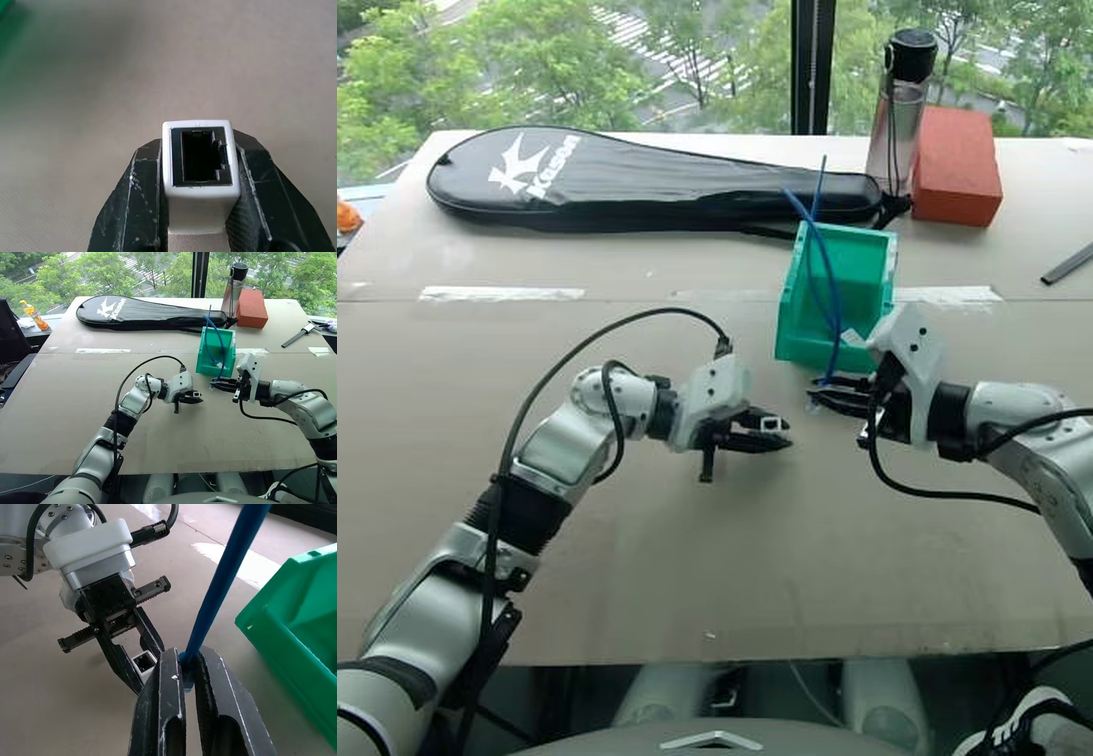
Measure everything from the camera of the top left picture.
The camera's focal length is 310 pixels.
**Is point (x=256, y=58) in excess of 0.3 metres from the lens? (Y/N)**
N

**What distance separates the white coupler at (x=199, y=167) from the camera?**
~0.086 metres

**What's the distance to point (x=310, y=9) from the camera position?**
~0.162 metres

**Is point (x=56, y=209) less than 0.2 metres from the camera? (Y/N)**
Y

**Estimate the camera's range to point (x=266, y=160).**
~0.075 metres

**Quick check: how far is point (x=130, y=175) from point (x=68, y=222)?**
~0.039 metres

**distance from camera to point (x=130, y=175)?**
~0.074 metres

